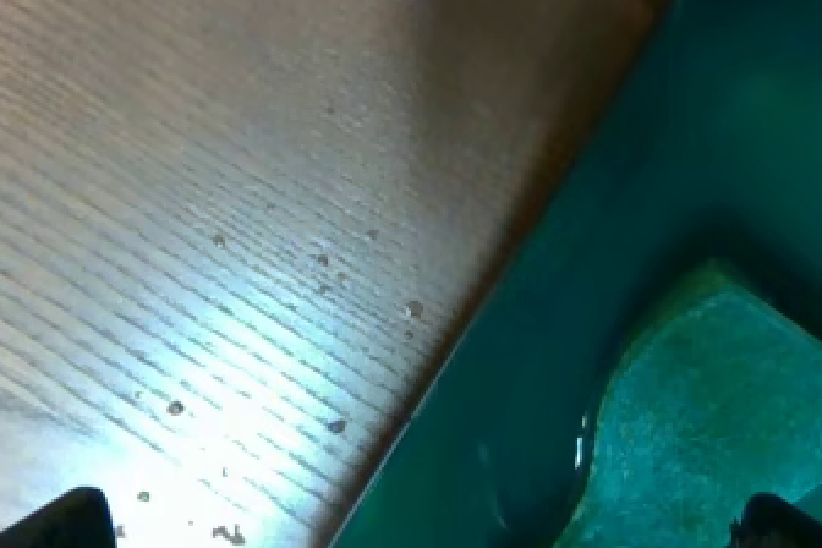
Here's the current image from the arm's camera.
Input: Determine whether the sponge at pixel [713, 451] is positioned to the right of the gripper in the frame.
Output: Yes
